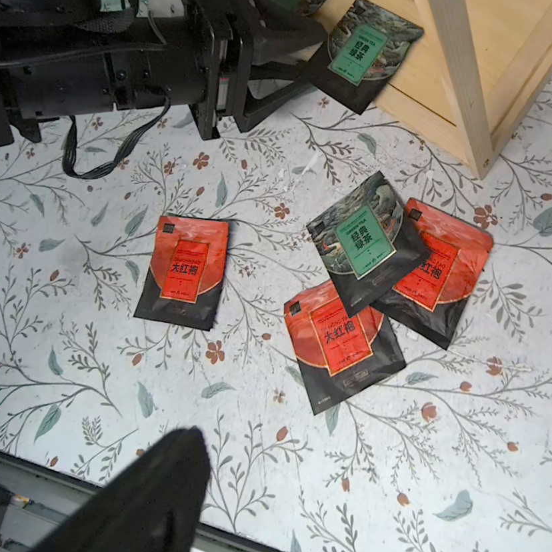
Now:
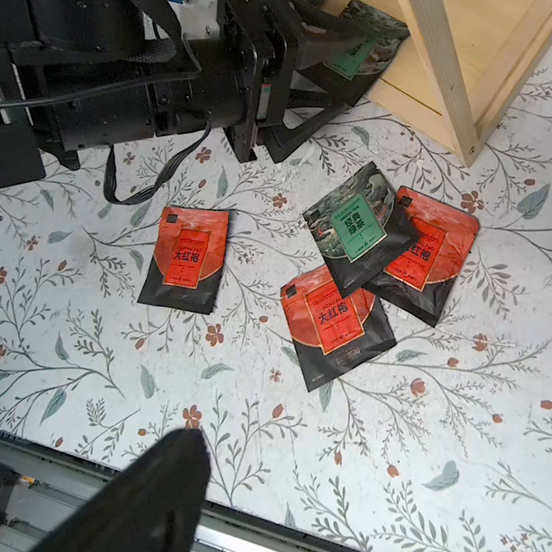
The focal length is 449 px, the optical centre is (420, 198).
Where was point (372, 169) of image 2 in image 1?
[379, 179]
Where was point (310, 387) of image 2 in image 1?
[316, 409]
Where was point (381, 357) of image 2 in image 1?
[390, 380]
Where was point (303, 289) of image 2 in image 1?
[307, 306]
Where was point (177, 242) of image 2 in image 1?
[175, 253]
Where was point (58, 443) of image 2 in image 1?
[53, 462]
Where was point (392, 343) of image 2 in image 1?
[401, 364]
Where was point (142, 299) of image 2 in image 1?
[138, 312]
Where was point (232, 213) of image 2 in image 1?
[232, 223]
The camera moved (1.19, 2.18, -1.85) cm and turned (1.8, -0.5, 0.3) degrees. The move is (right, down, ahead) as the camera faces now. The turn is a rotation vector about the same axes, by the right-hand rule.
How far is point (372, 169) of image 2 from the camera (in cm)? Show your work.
Same point in image 1: (379, 179)
Lens distortion: small
With the camera's turn undone = (379, 179) rotated by (-1.8, 0.5, -0.3) degrees = (383, 193)
Parallax in y = 193 - 169 = 24 px
Pixels from centre = 193 - 198 = -5 px
Depth = (focal length * move down - pixels from centre * move ahead) / parallax = (449 * 2.18 - (-5) * (-1.85)) / 24 = (978.82 - 9.25) / 24 = 969.57 / 24 = 40.4 cm
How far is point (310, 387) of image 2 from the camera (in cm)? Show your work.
Same point in image 1: (316, 409)
Lens distortion: small, but non-square pixels can throw off triangulation
Depth ≈ 35.6 cm
